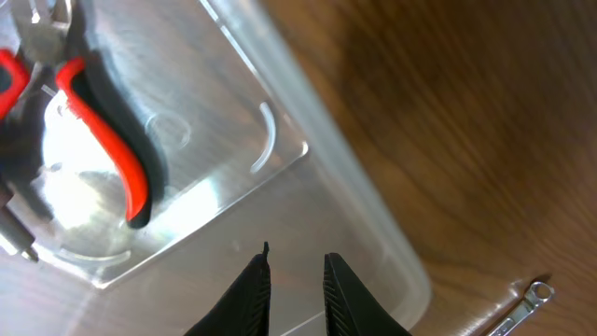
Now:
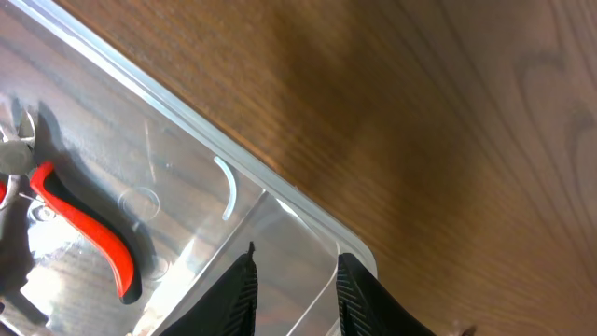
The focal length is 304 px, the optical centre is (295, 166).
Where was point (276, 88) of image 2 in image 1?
out of view
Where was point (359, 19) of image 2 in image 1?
out of view
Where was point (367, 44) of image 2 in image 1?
out of view
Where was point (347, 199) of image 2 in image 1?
[463, 101]
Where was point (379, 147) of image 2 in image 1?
[522, 38]
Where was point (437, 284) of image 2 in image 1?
[528, 222]
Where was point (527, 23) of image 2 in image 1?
out of view
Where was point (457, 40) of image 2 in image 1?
out of view
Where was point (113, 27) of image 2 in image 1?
out of view
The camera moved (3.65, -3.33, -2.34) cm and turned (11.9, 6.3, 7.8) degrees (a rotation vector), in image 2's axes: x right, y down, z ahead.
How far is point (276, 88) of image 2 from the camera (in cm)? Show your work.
Match in image 1: out of view, so can't triangulate
Depth ≈ 17.4 cm
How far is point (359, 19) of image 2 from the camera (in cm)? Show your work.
Match in image 1: out of view, so can't triangulate
Depth ≈ 17.9 cm
